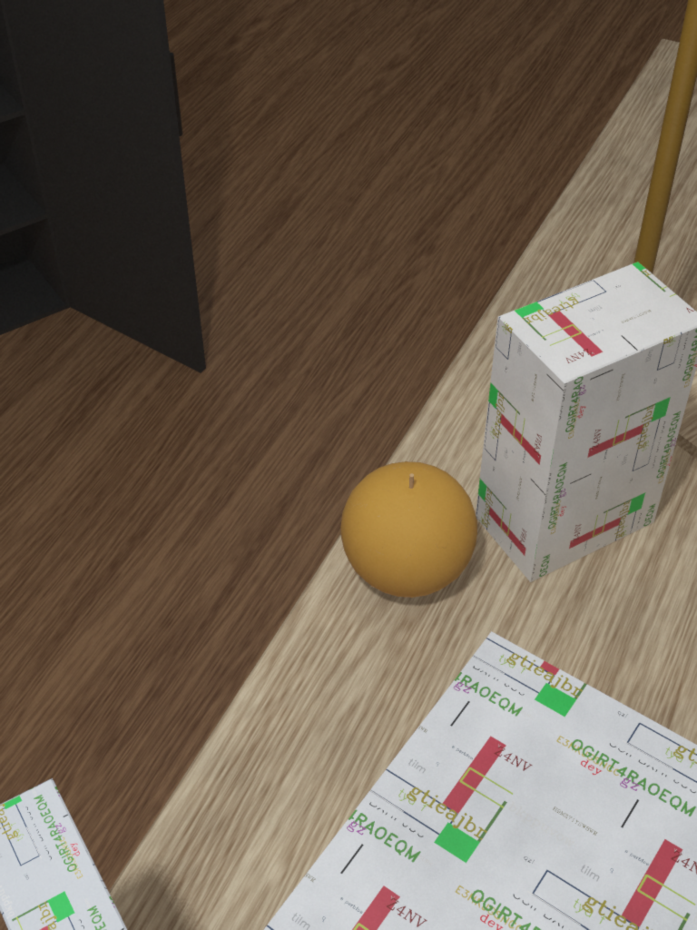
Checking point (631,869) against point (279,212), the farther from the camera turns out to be point (279,212).
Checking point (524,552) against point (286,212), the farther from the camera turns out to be point (286,212).
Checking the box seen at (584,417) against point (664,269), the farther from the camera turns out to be point (664,269).
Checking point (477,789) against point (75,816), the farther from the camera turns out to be point (75,816).
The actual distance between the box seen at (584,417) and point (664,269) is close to 352 millimeters.
